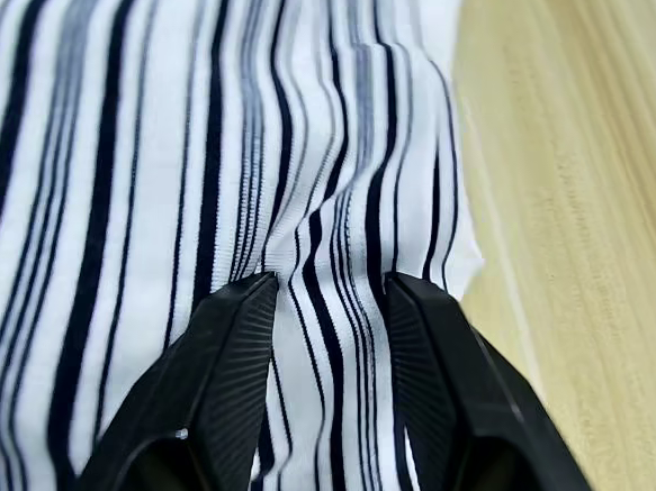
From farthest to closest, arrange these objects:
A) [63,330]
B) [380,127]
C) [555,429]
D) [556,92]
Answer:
[556,92] > [380,127] > [63,330] > [555,429]

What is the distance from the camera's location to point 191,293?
0.092m

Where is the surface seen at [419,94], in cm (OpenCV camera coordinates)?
(3.3, -5.4, 12.5)

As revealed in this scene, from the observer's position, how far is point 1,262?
83 millimetres

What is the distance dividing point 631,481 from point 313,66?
0.187m

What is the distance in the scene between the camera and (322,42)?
122mm

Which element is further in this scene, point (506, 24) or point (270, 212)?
point (506, 24)

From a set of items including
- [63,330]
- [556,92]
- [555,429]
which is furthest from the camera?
[556,92]

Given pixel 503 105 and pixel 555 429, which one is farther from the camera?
pixel 503 105

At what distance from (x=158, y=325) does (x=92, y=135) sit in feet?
0.178

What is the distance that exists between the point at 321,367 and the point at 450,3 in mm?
158

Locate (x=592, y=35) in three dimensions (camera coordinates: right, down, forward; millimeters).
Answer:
(141, -112, 182)

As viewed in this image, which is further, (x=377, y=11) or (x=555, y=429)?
(x=377, y=11)

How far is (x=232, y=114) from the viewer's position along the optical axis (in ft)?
0.341

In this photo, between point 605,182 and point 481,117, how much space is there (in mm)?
74

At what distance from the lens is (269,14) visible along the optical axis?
118 millimetres

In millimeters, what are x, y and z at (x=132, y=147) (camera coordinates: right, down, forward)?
(-54, -27, 97)

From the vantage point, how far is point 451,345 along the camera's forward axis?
6.0 centimetres

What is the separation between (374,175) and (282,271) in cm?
4.3

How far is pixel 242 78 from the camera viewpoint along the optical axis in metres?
0.109

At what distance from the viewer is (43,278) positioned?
0.277 feet

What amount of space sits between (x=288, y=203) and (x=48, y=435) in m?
0.079

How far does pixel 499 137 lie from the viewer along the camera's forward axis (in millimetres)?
137
